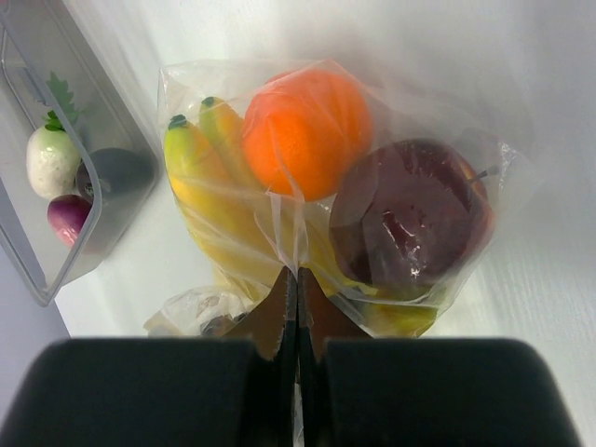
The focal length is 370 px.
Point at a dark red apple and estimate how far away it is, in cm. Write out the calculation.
Pixel: (413, 213)
Edges: (335, 256), (475, 177)
Size in pixels = sqrt((475 - 335)**2 + (256 - 177)**2) = 161 px
True size ~ 7.7 cm
Depth = focal length * true size / size in pixels = 370 * 7.7 / 161 = 17.7 cm
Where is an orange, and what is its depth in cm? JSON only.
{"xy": [307, 130], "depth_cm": 17.7}
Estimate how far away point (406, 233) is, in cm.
16.9
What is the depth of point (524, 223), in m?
0.20
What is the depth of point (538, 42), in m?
0.18
